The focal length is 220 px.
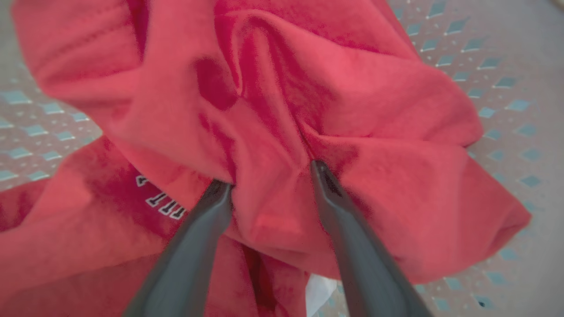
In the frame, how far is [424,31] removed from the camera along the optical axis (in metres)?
0.100

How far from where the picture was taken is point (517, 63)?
8.3cm

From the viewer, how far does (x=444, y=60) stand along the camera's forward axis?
0.104 meters

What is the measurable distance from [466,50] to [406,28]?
0.093 feet

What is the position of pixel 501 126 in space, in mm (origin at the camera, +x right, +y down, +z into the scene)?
(107, -12, 100)

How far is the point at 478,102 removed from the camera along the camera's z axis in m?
0.104

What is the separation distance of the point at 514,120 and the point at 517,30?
0.041 meters

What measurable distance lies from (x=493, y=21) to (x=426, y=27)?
2.5cm

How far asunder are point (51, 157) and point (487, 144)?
23.0cm

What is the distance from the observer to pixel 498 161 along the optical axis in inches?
4.10

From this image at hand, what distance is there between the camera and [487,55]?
89 millimetres

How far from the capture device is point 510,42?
0.080 meters

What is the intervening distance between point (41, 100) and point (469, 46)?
194mm

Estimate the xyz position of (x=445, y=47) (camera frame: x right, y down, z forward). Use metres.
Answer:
(0.078, -0.049, 0.099)

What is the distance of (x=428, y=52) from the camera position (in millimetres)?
106

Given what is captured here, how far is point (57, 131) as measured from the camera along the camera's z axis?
10.6cm

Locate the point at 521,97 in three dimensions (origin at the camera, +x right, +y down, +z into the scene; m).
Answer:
(0.105, -0.024, 0.089)
